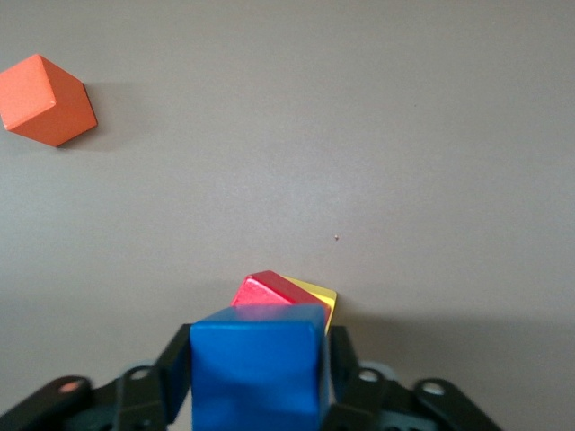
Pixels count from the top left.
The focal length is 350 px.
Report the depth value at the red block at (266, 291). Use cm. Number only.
18.7
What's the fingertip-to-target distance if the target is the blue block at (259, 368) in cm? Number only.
3.1
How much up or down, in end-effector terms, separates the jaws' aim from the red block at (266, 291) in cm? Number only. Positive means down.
-1.7
